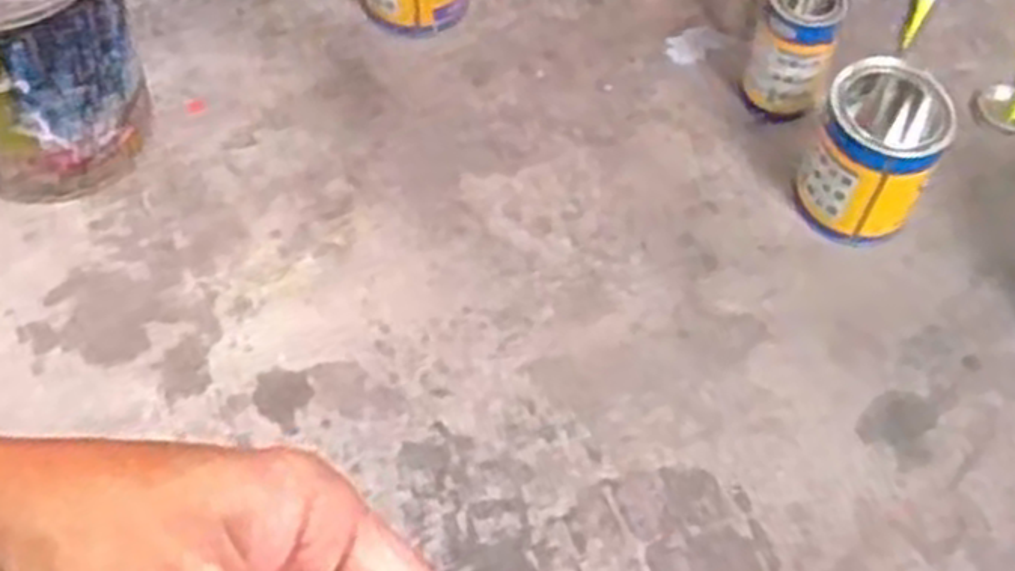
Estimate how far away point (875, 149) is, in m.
0.924
